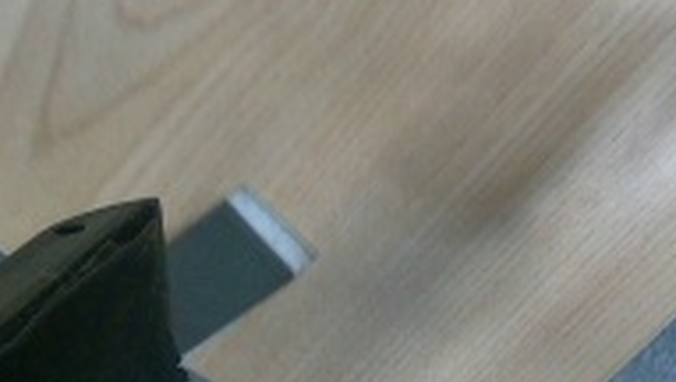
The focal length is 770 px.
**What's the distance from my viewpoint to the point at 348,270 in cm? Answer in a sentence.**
The distance between the lens and the point at 348,270 is 15.4 cm.

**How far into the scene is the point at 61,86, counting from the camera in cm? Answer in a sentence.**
From the viewpoint of this photo, the point at 61,86 is 14.8 cm away.

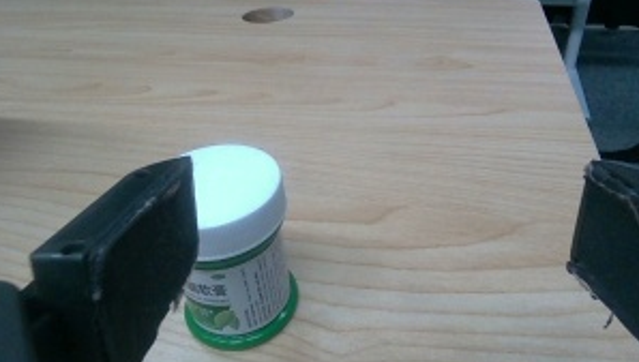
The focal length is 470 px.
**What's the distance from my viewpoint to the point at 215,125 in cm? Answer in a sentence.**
The distance between the lens and the point at 215,125 is 27.3 cm.

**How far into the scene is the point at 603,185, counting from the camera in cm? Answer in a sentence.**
From the viewpoint of this photo, the point at 603,185 is 8.1 cm away.

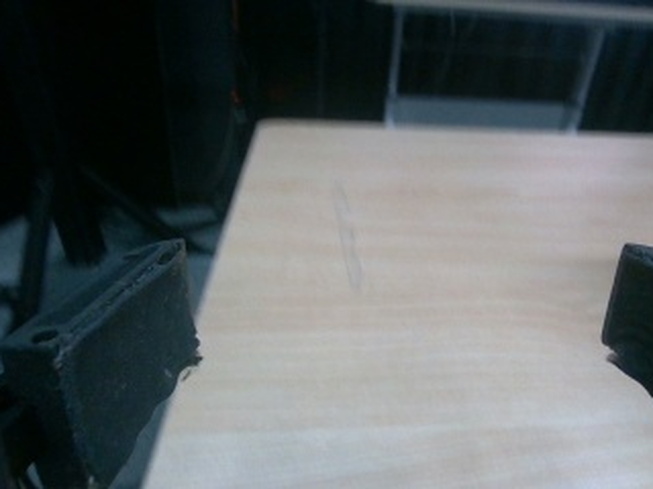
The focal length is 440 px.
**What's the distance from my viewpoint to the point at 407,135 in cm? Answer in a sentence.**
The distance between the lens and the point at 407,135 is 50.6 cm.

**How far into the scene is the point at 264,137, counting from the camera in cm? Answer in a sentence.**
From the viewpoint of this photo, the point at 264,137 is 48.4 cm away.

